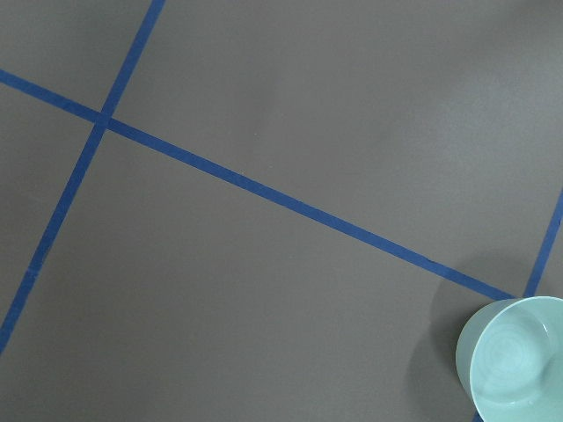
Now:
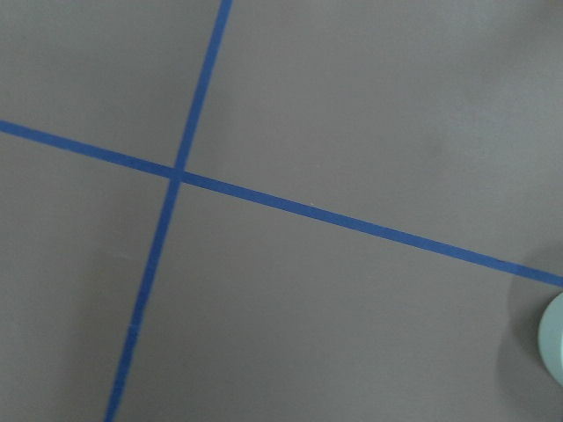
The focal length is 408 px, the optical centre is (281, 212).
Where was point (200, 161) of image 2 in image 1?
[130, 110]
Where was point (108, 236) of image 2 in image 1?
[20, 173]
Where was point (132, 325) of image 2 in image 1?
[31, 271]
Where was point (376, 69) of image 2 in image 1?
[333, 41]
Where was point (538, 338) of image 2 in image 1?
[457, 347]
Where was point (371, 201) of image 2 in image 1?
[305, 179]
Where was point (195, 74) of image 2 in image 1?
[139, 16]
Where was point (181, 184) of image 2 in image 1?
[106, 131]
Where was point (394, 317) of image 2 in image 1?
[310, 303]
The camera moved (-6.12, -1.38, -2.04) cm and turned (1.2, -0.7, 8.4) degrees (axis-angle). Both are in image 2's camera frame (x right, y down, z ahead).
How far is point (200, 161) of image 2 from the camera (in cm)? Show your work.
Same point in image 1: (130, 110)
Lens distortion: small
Without the rotation = (130, 110) rotated by (-1.2, 0.7, -8.4) degrees = (124, 142)
Shift in x = 124 - 200 = -76 px
Pixels from centre = 124 - 281 = -157 px
Depth = (focal length · move right - pixels from centre · move ahead) / shift = (408 · (-6.12) - (-157) · (-2.04)) / (-76) = (-2496.96 - 320.28) / (-76) = -2817.24 / (-76) = 37.1 cm
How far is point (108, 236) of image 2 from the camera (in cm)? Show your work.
Same point in image 1: (20, 173)
Lens distortion: small
Without the rotation = (20, 173) rotated by (-1.2, 0.7, -8.4) degrees = (25, 220)
Shift in x = 25 - 108 = -83 px
Pixels from centre = 25 - 281 = -256 px
Depth = (focal length · move right - pixels from centre · move ahead) / shift = (408 · (-6.12) - (-256) · (-2.04)) / (-83) = (-2496.96 - 522.24) / (-83) = -3019.2 / (-83) = 36.4 cm
